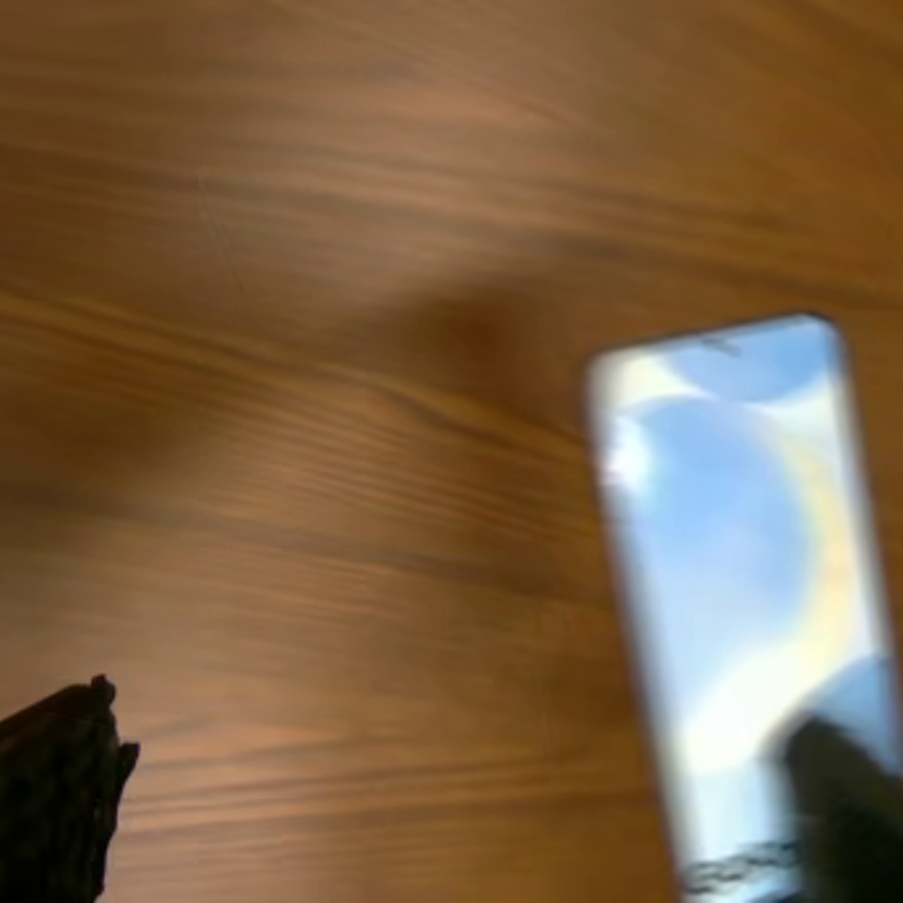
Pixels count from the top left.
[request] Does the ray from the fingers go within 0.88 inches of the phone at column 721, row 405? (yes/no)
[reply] no
